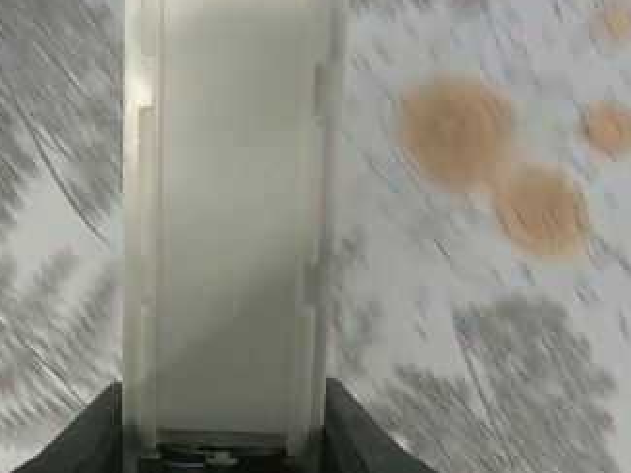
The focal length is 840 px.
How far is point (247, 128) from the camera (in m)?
0.11
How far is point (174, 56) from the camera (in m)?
0.11
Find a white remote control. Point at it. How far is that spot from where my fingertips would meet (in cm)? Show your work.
Where the fingertips would meet: pixel (221, 398), depth ≈ 14.9 cm
White remote control: pixel (230, 209), depth ≈ 11.0 cm
Ahead = object depth − fingertip depth = 11.0 − 14.9 = -3.9 cm
Right of the fingertips ≈ 0.1 cm
Down from the fingertips ≈ -3.0 cm
Straight-line distance = √(ahead² + right² + down²) = √((-3.9)² + 0.1² + (-3.0)²) = 4.9 cm
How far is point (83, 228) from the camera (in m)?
0.29
